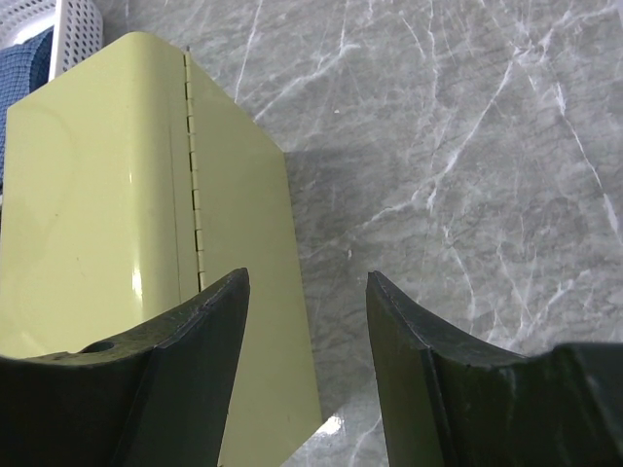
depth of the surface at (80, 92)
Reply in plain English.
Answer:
The estimated depth of the surface at (80, 92) from the camera is 24.1cm.
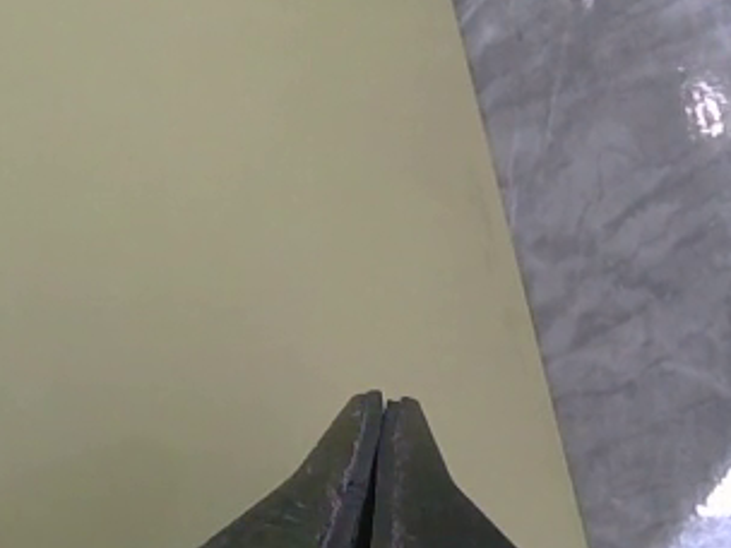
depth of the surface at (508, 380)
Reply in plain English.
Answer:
The estimated depth of the surface at (508, 380) from the camera is 23.9cm.
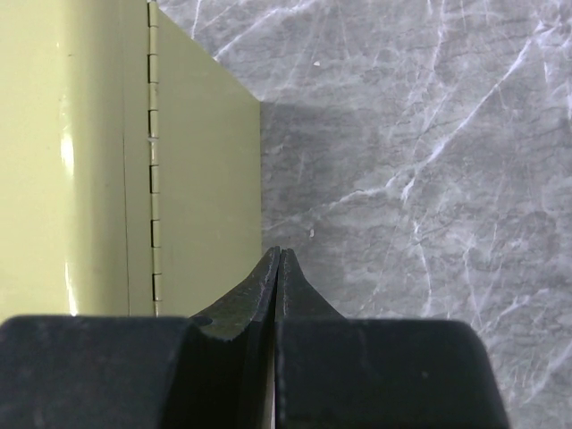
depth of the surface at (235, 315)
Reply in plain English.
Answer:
The estimated depth of the surface at (235, 315) from the camera is 7.9cm.
